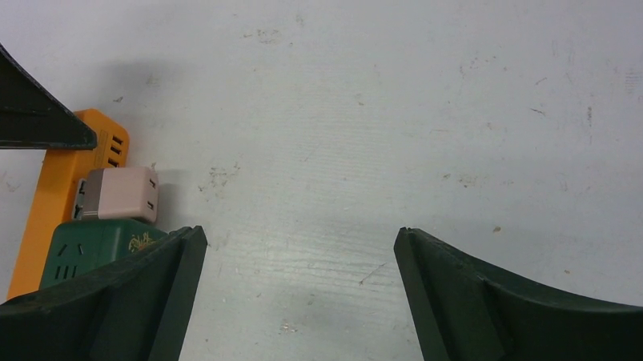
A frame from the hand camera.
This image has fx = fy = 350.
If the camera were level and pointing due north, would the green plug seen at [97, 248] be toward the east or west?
west
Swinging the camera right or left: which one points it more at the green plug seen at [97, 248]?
left
